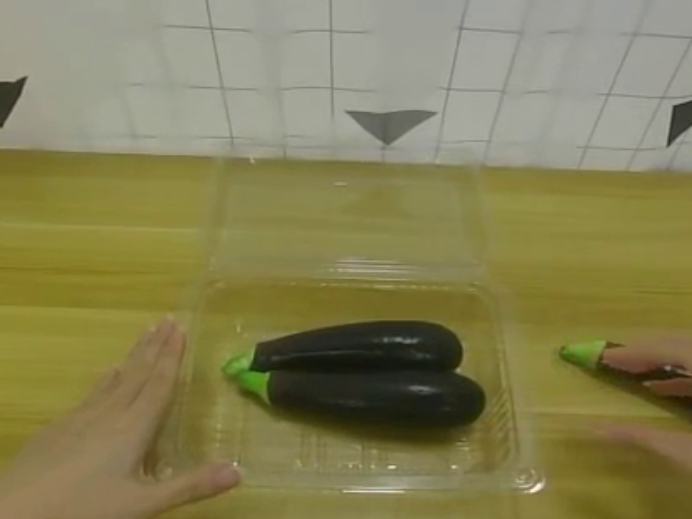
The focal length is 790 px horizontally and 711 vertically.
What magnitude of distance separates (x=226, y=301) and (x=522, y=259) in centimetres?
24.7

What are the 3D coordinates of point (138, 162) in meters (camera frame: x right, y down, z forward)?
(-0.193, -0.100, 0.731)

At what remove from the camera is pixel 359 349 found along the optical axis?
0.554 metres

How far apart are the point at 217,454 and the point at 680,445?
0.280m

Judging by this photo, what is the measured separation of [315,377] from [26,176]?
0.358m

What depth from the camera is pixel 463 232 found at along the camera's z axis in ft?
2.184

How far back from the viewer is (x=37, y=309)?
24.03 inches

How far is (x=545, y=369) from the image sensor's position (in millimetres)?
577

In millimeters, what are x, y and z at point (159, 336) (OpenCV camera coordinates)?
(-120, 54, 509)

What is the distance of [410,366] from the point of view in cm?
55.5

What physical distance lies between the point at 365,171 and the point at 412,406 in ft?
0.864

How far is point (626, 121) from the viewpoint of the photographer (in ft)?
2.228

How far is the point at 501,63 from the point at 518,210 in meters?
0.145

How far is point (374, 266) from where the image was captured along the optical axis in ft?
2.065

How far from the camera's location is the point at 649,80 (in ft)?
2.101

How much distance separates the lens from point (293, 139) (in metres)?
0.695

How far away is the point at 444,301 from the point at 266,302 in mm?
131

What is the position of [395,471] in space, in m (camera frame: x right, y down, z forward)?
(0.032, 0.152, 0.518)
